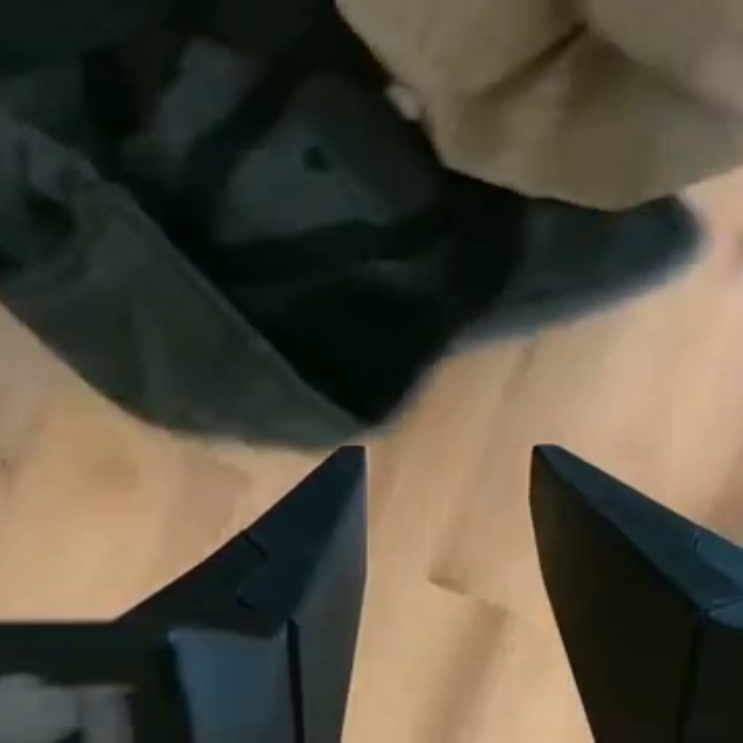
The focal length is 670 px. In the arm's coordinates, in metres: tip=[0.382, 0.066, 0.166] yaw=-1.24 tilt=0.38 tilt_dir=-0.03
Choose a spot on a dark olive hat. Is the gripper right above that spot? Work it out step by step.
Dark olive hat: pixel (219, 230)
Where the gripper would land: (372, 419)
Offset right in the picture: about -0.060 m
Offset up in the picture: about 0.072 m
Picture right, in the arm's axes = (cos(yaw), sin(yaw)) = (cos(-1.24), sin(-1.24)) = (0.325, -0.946)
Picture up, in the arm's axes = (-sin(yaw), cos(yaw)) = (0.946, 0.325)
Move = offset right * picture right + offset up * picture up = -0.060 * (0.325, -0.946) + 0.072 * (0.946, 0.325) = (0.049, 0.080) m
Goal = tip + move = (0.382, 0.066) + (0.049, 0.080) = (0.431, 0.146) m
Distance to move = sqrt(0.049^2 + 0.080^2) = 0.094 m
Lined up (within 0.02 m)? 0.094 >= 0.02, so no
